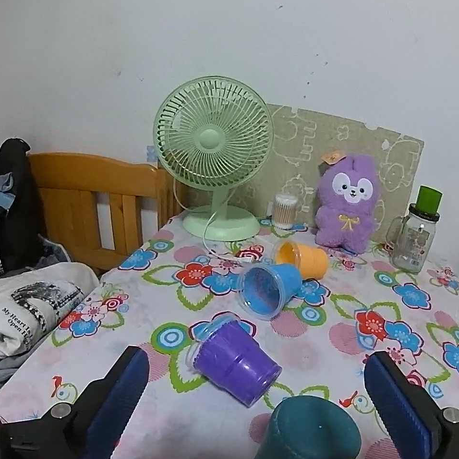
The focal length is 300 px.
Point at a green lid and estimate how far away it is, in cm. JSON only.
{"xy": [429, 199], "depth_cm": 52.1}
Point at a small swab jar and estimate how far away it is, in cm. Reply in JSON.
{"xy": [284, 211], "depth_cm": 68.6}
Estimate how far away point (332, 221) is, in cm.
61.7
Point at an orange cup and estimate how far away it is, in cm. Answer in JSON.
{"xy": [302, 260], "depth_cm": 46.5}
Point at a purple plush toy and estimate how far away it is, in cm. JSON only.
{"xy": [345, 203], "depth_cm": 60.1}
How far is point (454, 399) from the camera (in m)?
0.30
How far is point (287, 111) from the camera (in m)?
0.61
